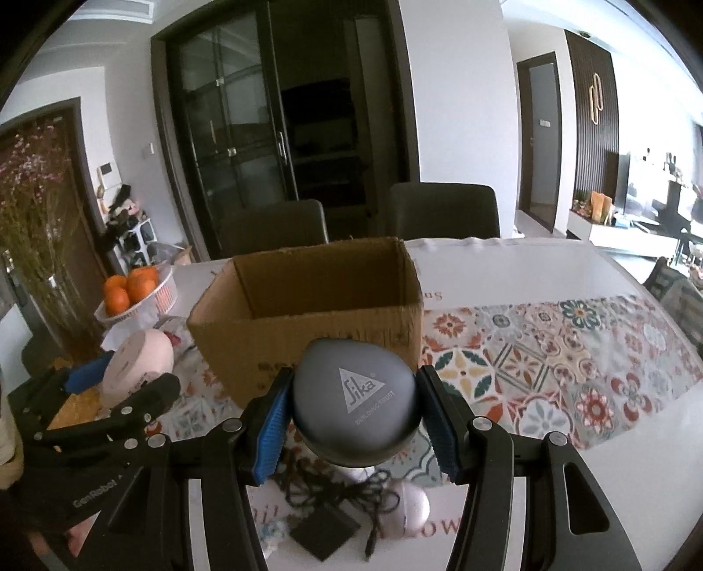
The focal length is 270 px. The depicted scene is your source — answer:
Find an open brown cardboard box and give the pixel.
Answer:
(308, 308)

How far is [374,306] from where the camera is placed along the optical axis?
1.188 feet

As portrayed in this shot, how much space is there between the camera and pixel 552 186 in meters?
2.343

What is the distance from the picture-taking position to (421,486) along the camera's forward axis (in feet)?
0.715

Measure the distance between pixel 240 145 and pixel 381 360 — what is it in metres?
1.726

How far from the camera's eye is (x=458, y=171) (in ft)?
4.152

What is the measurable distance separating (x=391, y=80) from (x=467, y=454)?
1.717m

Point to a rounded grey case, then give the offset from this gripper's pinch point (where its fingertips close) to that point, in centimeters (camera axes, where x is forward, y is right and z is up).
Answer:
(355, 409), offset (-4.1, -0.1, 0.0)

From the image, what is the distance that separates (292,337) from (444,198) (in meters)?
0.741

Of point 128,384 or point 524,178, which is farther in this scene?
point 524,178

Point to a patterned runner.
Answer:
(549, 352)

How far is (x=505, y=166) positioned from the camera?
1209mm

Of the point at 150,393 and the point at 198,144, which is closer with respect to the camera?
the point at 150,393

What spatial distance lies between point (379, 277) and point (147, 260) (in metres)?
1.920

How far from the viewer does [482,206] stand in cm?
75.3

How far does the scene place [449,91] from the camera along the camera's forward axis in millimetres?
1003

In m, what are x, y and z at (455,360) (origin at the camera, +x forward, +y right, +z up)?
(0.346, 0.136, -0.079)

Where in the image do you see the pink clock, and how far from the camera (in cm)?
(139, 367), 11.7 cm

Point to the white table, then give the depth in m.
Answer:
(527, 259), 0.540 m

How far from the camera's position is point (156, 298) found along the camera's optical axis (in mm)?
494

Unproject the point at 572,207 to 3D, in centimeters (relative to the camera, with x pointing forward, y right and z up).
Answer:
(187.7, 209.5, 91.5)
